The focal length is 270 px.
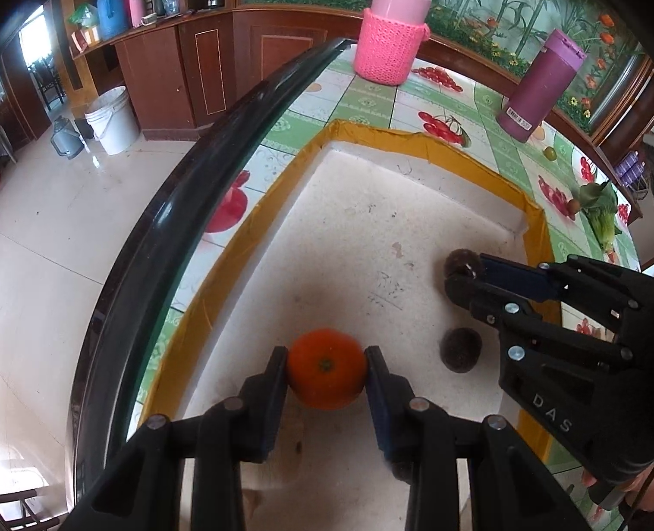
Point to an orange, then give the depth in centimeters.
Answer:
(327,368), 9.4 centimeters

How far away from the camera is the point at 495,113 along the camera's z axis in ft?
1.08

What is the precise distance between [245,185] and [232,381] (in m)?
0.13

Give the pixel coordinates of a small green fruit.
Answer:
(550,153)

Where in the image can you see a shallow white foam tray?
(415, 131)

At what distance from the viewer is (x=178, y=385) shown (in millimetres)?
99

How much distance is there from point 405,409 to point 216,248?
136mm

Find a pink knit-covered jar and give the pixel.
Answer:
[391,45]

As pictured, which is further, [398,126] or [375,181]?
[398,126]

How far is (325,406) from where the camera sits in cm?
9.7

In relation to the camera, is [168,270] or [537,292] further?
[168,270]

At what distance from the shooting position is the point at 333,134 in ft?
0.61

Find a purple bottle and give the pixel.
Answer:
(540, 86)

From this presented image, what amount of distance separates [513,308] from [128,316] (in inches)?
7.95

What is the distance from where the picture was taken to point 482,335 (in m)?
0.15

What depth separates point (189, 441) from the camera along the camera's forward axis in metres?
0.06

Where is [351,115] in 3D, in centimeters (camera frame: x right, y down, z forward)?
(2.5, -15.2, 23.7)

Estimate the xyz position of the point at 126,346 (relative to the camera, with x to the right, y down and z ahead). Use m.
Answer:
(-0.115, 0.044, 0.114)

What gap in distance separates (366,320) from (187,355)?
97 mm

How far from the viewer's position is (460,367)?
12.9 cm

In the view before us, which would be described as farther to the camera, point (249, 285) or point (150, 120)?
point (150, 120)

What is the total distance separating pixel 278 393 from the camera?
3.35 inches
